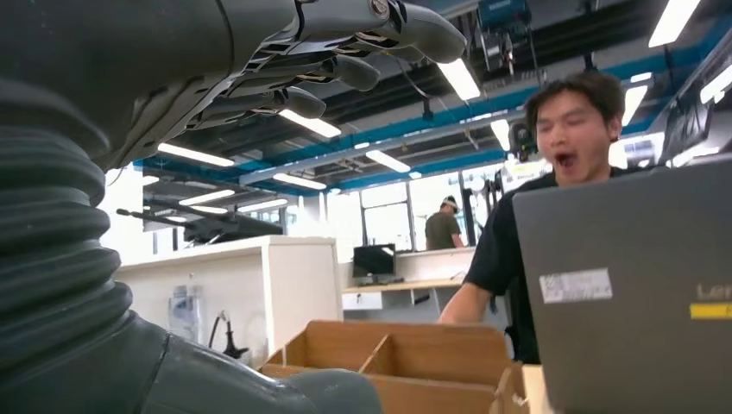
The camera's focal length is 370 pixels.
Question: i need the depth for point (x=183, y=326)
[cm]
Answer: 86.3 centimetres

